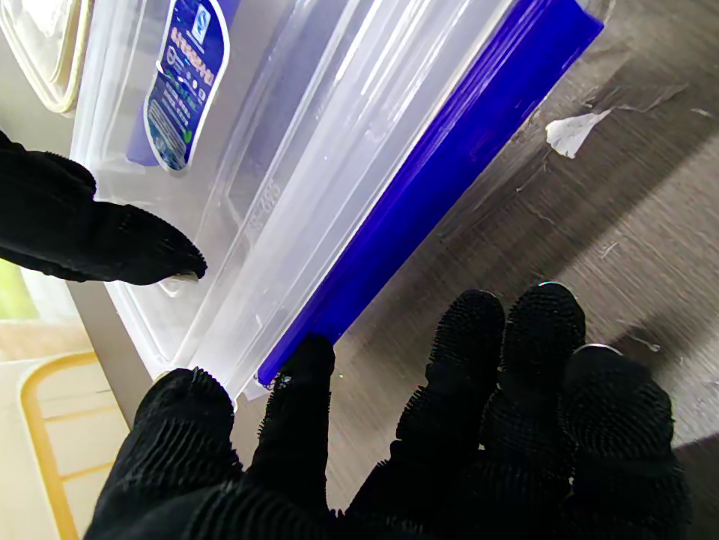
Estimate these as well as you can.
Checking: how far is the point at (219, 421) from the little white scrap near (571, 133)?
0.122 metres.

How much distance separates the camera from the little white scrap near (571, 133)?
0.118 metres.

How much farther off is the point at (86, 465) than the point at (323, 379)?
0.210 metres.

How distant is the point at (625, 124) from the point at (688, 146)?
0.016 metres.

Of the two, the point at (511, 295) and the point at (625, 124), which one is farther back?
The point at (511, 295).

